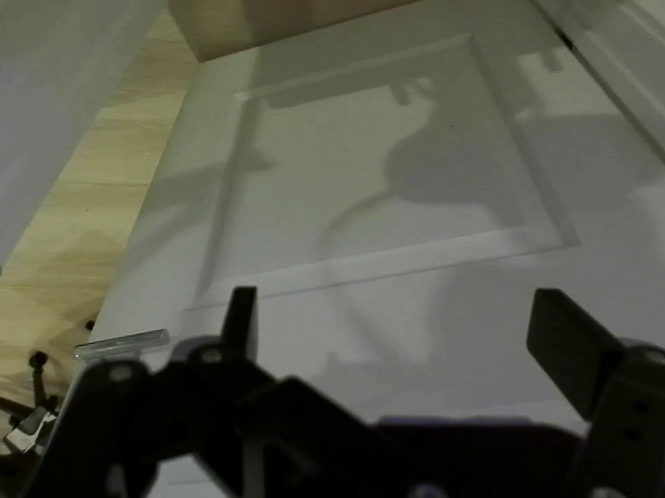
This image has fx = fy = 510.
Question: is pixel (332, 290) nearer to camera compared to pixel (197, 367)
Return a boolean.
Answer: False

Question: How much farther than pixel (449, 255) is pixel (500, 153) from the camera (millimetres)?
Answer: Pixel (500, 153) is farther from the camera than pixel (449, 255) by 123 millimetres.

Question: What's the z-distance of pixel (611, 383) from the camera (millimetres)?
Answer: The z-distance from the camera to pixel (611, 383) is 102 millimetres.

